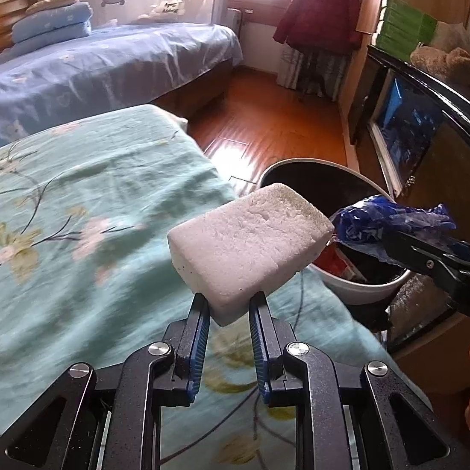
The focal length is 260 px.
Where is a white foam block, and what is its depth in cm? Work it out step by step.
Position in the image: (247, 246)
Edge pixels: (222, 205), (282, 284)
Apparent size = sqrt((282 - 222)^2 + (284 - 205)^2) = 99 px
Actual size ≈ 4.9 cm
Depth = focal length * actual size / apparent size = 260 * 4.9 / 99 = 12.9 cm
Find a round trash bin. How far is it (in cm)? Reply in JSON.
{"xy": [328, 184], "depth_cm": 34.5}
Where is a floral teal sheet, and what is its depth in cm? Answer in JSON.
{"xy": [33, 263], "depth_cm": 16.1}
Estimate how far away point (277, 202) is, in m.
0.14
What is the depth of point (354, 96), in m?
1.25
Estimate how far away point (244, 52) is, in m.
2.09
